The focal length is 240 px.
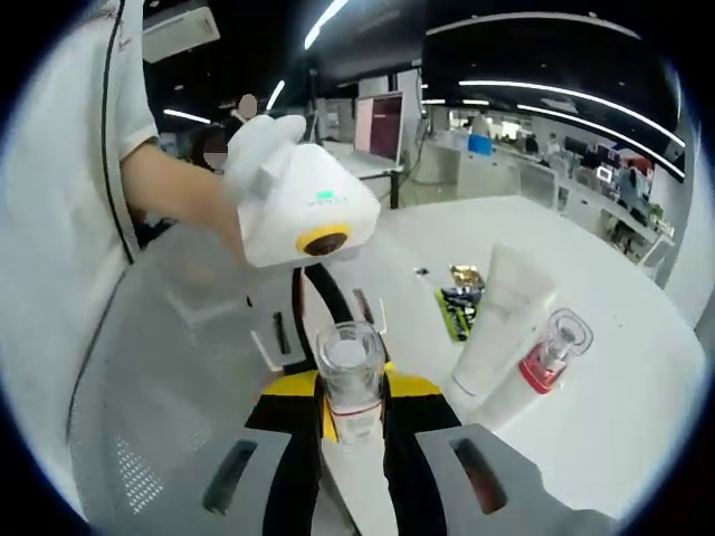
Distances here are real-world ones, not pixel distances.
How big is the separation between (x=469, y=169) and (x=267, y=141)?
3.106m

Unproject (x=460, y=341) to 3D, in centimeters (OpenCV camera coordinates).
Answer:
(15.2, 10.1, 30.0)

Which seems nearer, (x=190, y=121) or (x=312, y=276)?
(x=312, y=276)

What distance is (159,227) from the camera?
1.706 ft

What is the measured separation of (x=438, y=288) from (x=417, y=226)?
0.274 meters

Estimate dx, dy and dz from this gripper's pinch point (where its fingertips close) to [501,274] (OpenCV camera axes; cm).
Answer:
(9.8, -5.2, 2.4)

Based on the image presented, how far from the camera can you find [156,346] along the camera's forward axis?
0.290m

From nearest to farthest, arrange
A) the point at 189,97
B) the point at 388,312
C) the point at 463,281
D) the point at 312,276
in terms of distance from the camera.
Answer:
the point at 312,276
the point at 388,312
the point at 463,281
the point at 189,97

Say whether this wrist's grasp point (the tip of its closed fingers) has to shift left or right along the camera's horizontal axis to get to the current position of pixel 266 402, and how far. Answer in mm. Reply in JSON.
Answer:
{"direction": "left", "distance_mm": 46}

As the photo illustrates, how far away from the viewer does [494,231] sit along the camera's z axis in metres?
0.593

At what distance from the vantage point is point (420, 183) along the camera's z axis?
3.679 m

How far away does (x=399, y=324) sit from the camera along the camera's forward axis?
1.116ft

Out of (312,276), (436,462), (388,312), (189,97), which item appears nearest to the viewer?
(436,462)

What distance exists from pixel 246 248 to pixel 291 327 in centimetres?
5.8

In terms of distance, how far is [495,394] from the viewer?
16.2cm

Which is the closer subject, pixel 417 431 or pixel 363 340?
pixel 417 431

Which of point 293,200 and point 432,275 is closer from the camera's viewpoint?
point 293,200

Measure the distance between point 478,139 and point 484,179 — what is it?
0.659m

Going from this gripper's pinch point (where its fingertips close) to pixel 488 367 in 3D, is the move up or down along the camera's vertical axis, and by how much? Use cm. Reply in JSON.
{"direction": "down", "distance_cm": 3.4}

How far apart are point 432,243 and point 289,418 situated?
1.724 feet

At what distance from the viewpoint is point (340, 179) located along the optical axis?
0.338 feet

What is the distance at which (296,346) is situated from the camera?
0.141 metres

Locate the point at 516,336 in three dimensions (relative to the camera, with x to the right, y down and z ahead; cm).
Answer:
(12.7, 5.2, 14.7)

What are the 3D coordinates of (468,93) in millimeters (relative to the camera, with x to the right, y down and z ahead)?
(2487, -3821, 3598)

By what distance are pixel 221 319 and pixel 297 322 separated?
0.292m

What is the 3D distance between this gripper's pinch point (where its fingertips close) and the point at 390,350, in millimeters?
186

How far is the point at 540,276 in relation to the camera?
12.4cm
